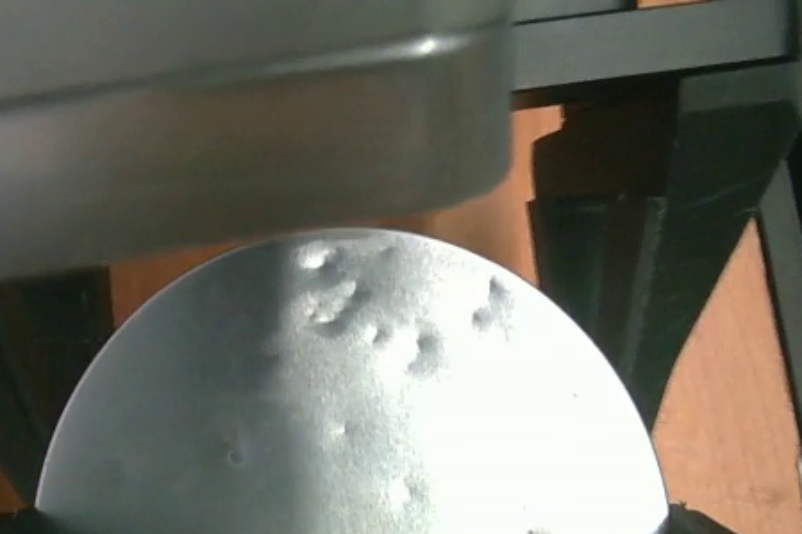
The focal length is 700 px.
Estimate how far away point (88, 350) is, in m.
0.134
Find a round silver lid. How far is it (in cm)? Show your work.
Position in the image: (352, 495)
Endpoints: (41, 481), (659, 481)
Apparent size = 659 - 41 = 618 px
Actual size ≈ 8.1 cm
Distance = focal length · actual size / apparent size = 700 · 8.1 / 618 = 9.2 cm
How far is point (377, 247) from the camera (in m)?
0.094
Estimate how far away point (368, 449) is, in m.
0.090
